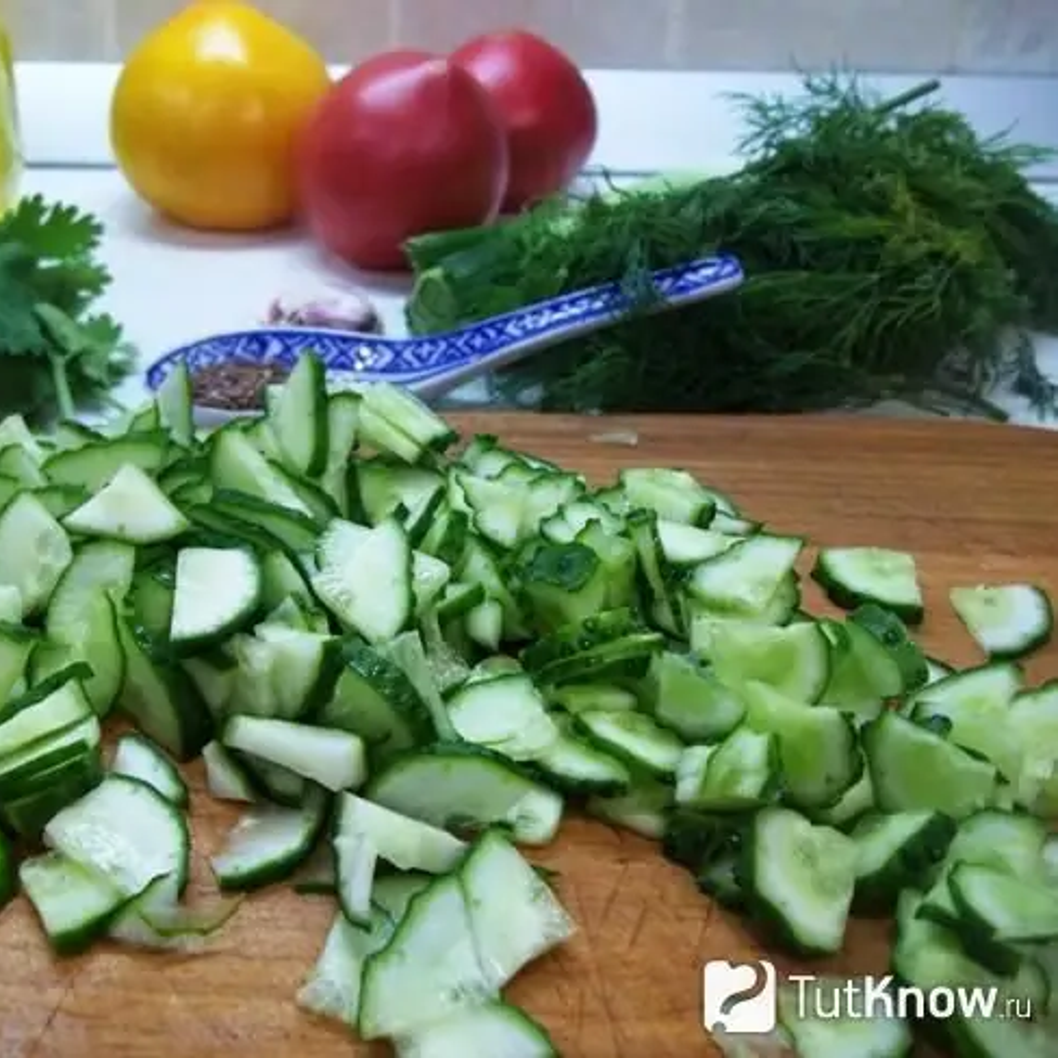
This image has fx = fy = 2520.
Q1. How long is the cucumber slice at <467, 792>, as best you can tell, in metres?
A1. I make the cucumber slice at <467, 792> about 0.034 metres.

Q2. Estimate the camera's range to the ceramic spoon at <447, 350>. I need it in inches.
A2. Around 23.3 inches.

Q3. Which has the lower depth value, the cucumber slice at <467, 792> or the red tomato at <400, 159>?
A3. It looks like the cucumber slice is nearer.

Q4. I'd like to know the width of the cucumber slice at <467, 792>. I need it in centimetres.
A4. Looks like 1.5 centimetres.

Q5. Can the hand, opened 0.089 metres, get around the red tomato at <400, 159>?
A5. yes

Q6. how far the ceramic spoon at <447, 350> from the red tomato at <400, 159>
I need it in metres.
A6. Estimated: 0.075 metres.

